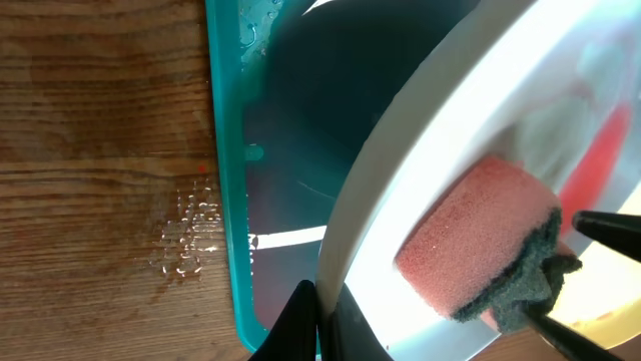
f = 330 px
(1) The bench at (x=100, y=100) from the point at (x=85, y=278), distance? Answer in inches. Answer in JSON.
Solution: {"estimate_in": 4.4}
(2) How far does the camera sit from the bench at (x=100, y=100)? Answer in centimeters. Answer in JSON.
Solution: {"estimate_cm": 16.1}
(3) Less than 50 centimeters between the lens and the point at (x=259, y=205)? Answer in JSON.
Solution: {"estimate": true}
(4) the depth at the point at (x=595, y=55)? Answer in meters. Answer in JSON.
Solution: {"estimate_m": 0.101}
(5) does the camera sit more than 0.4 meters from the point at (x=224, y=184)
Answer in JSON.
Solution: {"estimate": false}
